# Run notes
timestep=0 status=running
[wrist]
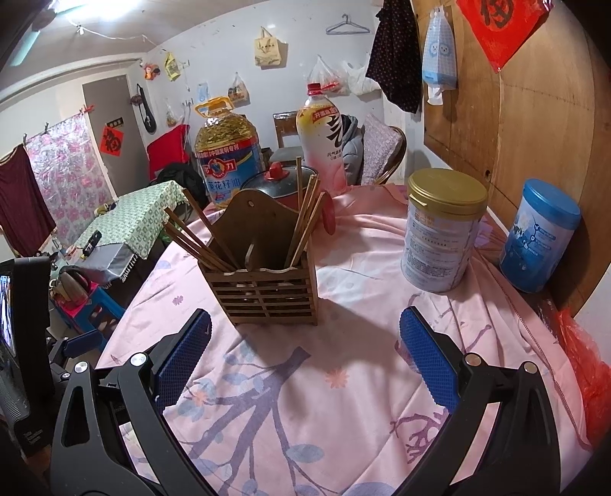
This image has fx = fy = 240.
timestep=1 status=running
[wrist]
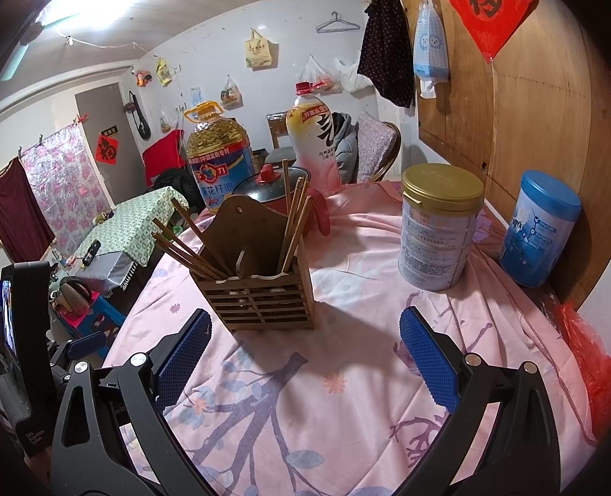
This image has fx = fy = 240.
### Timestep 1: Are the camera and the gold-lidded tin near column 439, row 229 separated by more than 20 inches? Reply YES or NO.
NO.

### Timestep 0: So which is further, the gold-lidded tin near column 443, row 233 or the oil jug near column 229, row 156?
The oil jug.

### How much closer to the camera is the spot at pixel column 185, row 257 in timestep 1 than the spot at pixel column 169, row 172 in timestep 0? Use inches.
73.9 inches.

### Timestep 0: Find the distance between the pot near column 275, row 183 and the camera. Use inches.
18.1 inches.

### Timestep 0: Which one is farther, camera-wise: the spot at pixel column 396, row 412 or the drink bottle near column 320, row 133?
The drink bottle near column 320, row 133.

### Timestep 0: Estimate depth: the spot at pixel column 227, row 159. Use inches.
20.0 inches.

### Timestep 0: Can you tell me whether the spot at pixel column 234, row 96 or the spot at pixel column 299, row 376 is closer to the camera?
The spot at pixel column 299, row 376.

